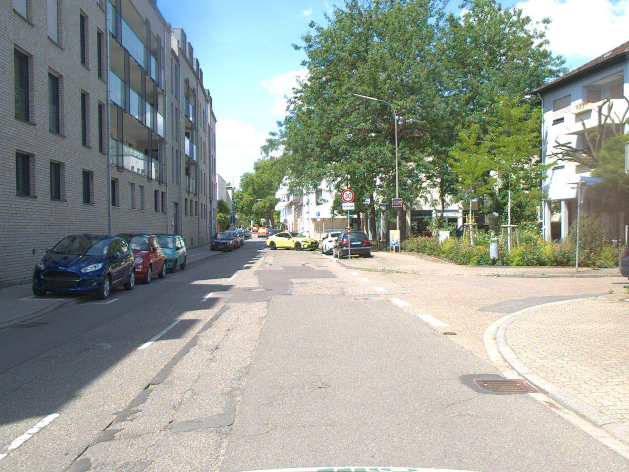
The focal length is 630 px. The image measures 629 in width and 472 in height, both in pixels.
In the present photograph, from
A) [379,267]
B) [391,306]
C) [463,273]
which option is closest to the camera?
[391,306]

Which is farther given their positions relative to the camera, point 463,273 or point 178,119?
point 178,119

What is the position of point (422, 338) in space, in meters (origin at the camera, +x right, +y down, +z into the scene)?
(1.53, 1.39, 8.97)

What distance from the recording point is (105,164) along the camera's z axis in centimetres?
2714

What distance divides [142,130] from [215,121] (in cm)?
4106

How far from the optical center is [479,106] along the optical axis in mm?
39826

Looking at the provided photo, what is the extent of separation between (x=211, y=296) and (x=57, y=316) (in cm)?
374

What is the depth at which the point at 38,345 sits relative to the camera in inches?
361

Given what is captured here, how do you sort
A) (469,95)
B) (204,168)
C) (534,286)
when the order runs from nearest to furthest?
(534,286) → (469,95) → (204,168)

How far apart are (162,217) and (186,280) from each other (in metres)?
18.7

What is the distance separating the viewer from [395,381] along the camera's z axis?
6.46 metres

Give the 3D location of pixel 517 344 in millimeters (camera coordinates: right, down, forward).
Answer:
(2668, 1362, 8274)

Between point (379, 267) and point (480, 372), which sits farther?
point (379, 267)

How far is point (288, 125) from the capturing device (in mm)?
44339

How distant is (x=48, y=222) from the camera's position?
20.7 meters

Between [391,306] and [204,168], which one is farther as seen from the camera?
[204,168]

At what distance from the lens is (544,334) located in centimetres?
910

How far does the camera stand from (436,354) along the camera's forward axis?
7.85m

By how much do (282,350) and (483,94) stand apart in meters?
34.7

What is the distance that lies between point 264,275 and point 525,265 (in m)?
9.41

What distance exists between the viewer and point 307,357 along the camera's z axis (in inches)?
300

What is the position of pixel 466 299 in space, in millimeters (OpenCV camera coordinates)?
(3355, 1344, 13940)

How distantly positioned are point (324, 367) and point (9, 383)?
3.35 m
